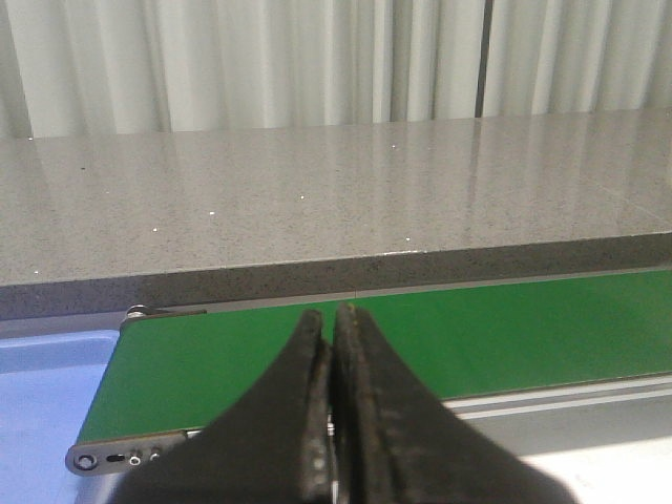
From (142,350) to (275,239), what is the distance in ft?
0.647

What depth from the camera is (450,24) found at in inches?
42.70

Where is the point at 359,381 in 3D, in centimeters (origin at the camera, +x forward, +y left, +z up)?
(8.6, -0.4, -2.6)

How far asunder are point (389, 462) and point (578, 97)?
129.1 centimetres

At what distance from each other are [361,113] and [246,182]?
452 mm

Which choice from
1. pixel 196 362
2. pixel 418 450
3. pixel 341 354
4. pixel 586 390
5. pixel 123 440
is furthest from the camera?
pixel 196 362

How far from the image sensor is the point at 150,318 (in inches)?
19.51

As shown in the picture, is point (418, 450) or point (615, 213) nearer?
point (418, 450)

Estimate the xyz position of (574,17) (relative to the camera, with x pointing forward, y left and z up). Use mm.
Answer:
(1109, -508, 451)

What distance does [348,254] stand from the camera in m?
0.558

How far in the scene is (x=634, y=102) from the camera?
122.5cm

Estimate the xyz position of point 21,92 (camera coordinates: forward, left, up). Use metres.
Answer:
(1.043, 0.634, 0.273)

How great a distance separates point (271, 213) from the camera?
67.0cm

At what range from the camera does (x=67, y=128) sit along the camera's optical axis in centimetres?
106.6

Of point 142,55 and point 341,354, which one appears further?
point 142,55

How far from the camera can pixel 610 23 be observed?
1130 millimetres

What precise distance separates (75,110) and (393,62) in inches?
26.43

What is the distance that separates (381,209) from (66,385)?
407 millimetres

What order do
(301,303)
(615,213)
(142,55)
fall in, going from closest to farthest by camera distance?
(301,303)
(615,213)
(142,55)

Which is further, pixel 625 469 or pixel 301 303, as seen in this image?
pixel 301 303

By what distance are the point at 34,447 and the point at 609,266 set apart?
611 mm

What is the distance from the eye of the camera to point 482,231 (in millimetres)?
604

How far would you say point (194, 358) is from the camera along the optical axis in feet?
1.446
